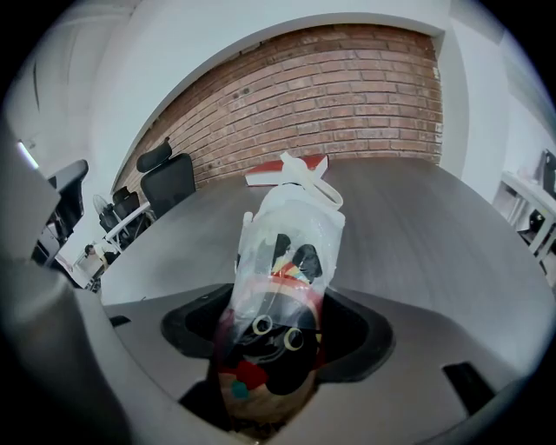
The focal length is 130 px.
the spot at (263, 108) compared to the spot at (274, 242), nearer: the spot at (274, 242)
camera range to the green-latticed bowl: no green-latticed bowl visible
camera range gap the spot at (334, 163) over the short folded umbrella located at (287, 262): 16 in
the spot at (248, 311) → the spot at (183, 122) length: 49 in
